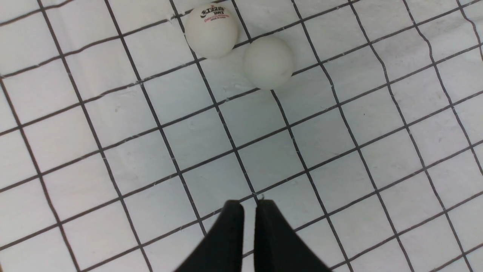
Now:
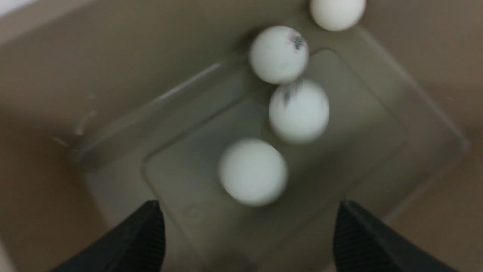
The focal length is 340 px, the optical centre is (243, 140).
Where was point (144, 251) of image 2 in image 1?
on the gripper
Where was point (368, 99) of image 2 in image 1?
out of view
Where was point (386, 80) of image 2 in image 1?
out of view
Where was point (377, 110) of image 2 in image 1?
out of view
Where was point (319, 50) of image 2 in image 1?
out of view
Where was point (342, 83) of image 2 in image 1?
out of view
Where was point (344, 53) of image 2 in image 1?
out of view
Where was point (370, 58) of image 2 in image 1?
out of view
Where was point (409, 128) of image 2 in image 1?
out of view
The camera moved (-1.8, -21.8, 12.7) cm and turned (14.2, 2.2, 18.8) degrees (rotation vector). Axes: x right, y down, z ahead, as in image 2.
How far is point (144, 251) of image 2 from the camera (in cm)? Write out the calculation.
Match in image 1: it moves with the camera, so can't triangulate
Depth ≈ 9.6 cm
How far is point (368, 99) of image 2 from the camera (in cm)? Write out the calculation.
Match in image 1: out of view, so can't triangulate
Depth ≈ 26.6 cm
